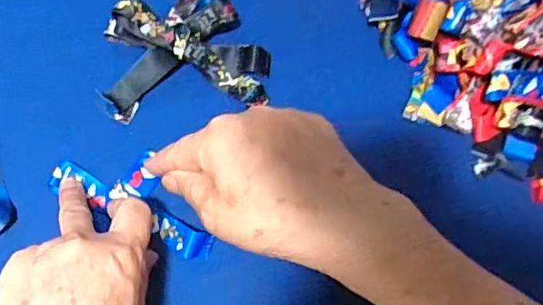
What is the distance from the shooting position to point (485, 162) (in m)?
0.424

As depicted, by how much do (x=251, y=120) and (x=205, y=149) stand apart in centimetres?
3.0

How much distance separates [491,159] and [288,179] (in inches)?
7.88

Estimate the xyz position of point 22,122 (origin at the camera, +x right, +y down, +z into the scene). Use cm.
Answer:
(-18.9, -2.4, 38.8)

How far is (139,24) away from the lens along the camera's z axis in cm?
39.9

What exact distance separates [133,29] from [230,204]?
17.9 cm

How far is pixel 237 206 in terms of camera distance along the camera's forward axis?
11.38 inches

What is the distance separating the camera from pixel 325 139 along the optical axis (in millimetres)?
312

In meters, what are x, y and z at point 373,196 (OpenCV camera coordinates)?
(0.049, 0.024, 0.294)

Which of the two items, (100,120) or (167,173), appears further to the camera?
(100,120)

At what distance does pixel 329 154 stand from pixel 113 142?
0.170m

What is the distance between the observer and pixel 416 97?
435 millimetres

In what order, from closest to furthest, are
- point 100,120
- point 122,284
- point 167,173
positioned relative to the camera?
point 122,284, point 167,173, point 100,120

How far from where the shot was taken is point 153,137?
396mm

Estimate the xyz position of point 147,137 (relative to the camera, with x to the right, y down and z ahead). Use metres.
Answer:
(-0.093, -0.011, 0.395)

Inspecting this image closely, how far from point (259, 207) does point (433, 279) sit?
0.294 ft

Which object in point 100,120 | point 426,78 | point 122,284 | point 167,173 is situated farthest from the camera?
point 426,78

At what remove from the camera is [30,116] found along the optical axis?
39.3 cm

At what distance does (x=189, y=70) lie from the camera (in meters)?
0.417

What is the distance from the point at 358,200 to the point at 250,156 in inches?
2.29

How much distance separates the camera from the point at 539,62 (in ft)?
1.440

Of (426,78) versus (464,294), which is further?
(426,78)

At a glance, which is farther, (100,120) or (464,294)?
(100,120)
